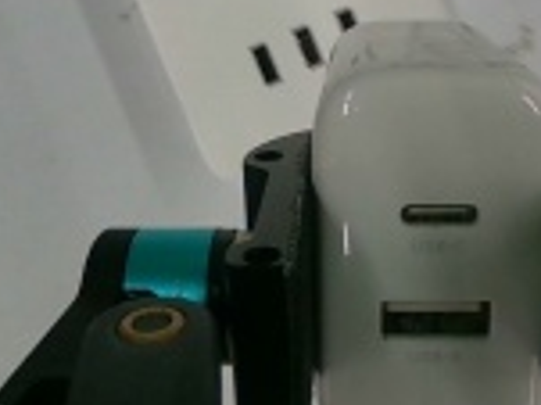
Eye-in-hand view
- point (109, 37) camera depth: 27 cm
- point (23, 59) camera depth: 27 cm
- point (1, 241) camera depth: 28 cm
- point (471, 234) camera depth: 10 cm
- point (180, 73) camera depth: 24 cm
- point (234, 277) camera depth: 8 cm
